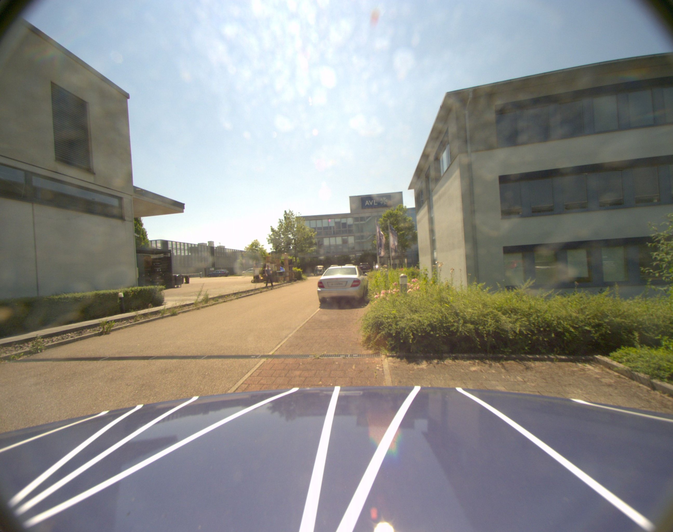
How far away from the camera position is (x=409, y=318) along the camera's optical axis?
422cm

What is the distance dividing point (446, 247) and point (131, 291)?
15.4 meters

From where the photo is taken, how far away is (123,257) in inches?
381

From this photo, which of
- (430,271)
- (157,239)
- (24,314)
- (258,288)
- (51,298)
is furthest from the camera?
(157,239)

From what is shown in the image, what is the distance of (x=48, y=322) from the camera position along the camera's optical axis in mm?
6380

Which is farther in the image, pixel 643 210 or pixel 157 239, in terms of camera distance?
pixel 157 239

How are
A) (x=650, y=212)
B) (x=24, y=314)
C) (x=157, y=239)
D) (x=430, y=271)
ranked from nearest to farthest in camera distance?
(x=24, y=314), (x=650, y=212), (x=430, y=271), (x=157, y=239)

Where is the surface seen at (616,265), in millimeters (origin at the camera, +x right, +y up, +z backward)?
(11921, 119, -10101)

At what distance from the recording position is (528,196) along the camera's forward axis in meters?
10.5

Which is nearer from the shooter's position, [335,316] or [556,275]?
[335,316]

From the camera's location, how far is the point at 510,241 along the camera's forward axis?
1054cm

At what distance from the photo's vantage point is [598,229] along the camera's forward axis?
32.7 feet

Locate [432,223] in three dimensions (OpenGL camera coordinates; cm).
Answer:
(735, 354, -1836)

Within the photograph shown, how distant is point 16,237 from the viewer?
672 cm

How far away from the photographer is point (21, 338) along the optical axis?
594 cm

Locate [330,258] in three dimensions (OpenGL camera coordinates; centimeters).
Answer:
(-131, 186, -4292)

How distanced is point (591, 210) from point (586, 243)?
57.7 inches

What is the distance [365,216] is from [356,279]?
38958mm

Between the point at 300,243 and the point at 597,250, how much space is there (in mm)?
32032

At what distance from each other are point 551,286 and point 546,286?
262 mm

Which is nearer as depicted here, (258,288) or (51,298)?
(51,298)

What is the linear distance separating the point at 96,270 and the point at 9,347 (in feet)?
13.7

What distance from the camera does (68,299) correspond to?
6.91 m
